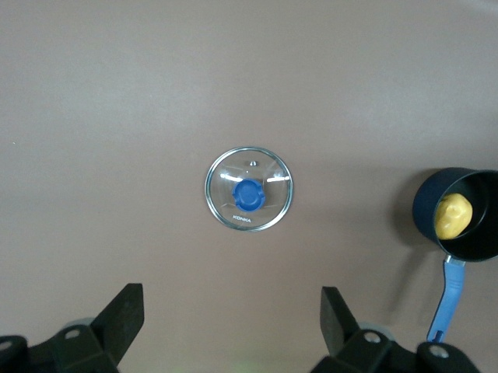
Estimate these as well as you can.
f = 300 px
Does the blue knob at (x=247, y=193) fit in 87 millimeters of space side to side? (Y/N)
Y

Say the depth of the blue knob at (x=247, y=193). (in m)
0.547 meters, roughly.

